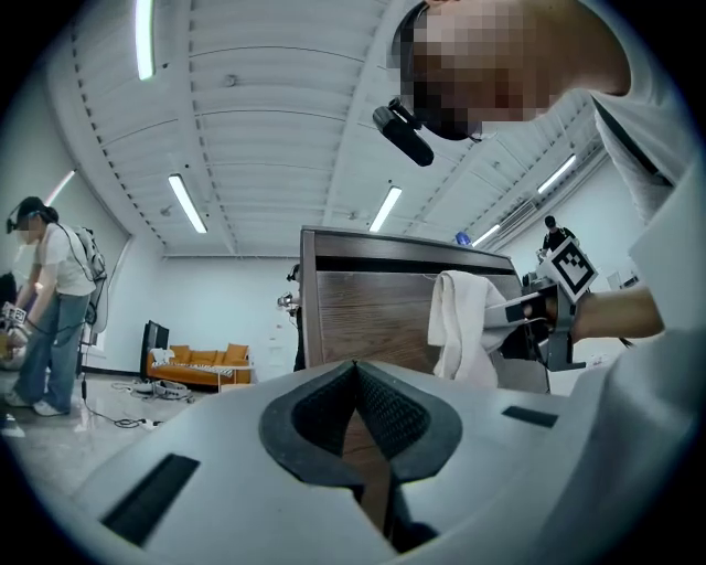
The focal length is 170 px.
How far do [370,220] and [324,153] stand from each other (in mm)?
1649

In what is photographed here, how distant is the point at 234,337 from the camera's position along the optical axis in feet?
8.97

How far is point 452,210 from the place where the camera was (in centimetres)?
329.8

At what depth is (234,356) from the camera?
2451mm

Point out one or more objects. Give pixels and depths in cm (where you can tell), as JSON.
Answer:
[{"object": "orange sofa", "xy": [200, 359]}, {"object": "cabinet", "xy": [375, 321], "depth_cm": 26.6}, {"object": "person", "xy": [50, 299]}, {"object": "cloth", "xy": [463, 326], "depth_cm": 16.2}]

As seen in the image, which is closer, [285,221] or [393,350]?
[393,350]

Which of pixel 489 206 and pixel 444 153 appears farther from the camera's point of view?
pixel 489 206

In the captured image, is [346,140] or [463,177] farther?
[463,177]

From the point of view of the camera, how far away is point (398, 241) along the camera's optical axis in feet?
1.21

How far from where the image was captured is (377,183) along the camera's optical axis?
2.59 m

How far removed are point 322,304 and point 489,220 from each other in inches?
192.52

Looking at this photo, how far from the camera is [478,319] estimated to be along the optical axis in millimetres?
163

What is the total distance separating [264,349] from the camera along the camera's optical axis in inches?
106.21

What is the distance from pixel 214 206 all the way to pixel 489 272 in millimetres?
3487

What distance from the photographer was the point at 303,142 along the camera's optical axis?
1813 mm

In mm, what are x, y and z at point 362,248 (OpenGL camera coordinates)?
(19, 59, -327)

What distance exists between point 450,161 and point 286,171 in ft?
8.80

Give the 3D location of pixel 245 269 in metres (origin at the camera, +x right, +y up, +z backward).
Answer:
(-2.408, 0.197, -3.363)
